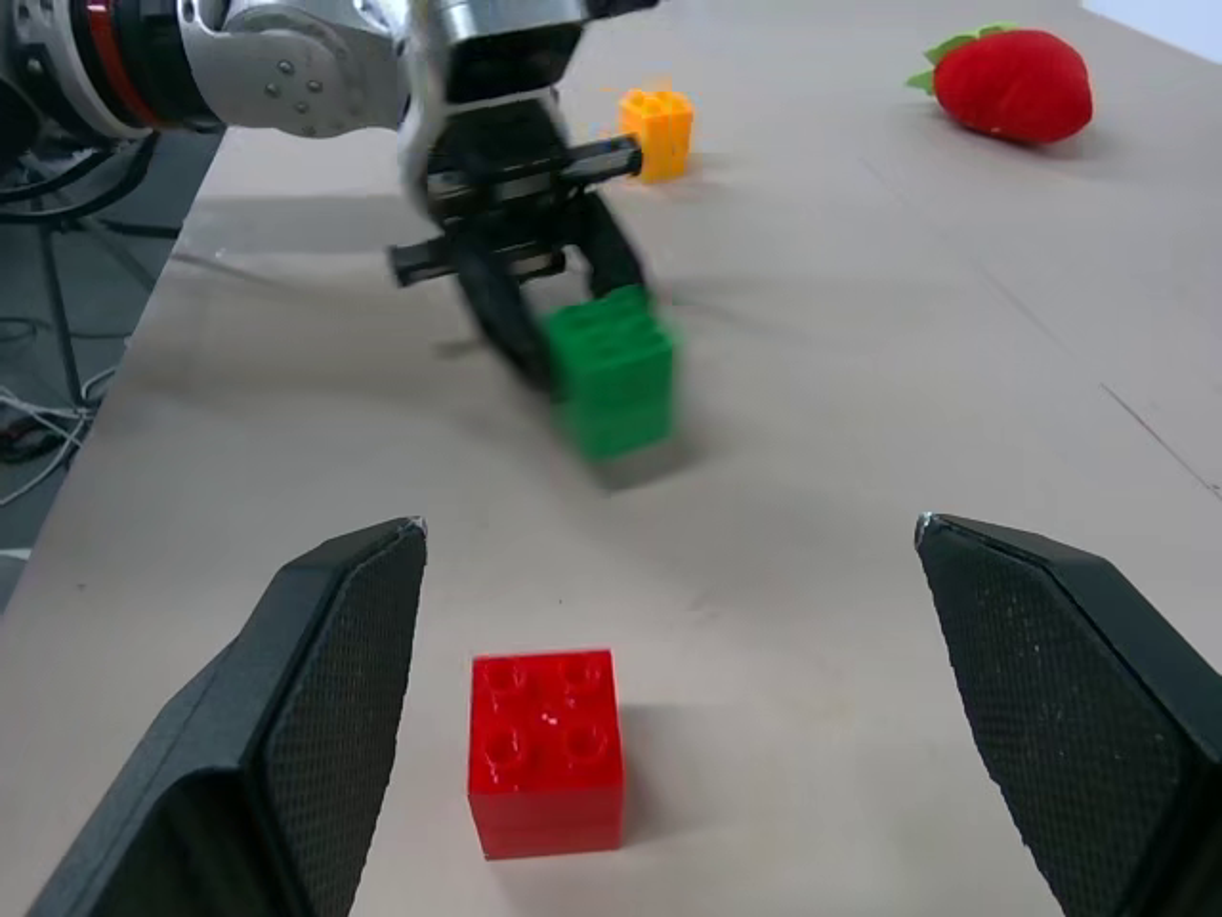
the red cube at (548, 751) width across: 30 millimeters
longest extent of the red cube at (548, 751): 44 millimeters
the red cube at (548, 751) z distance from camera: 147 millimeters
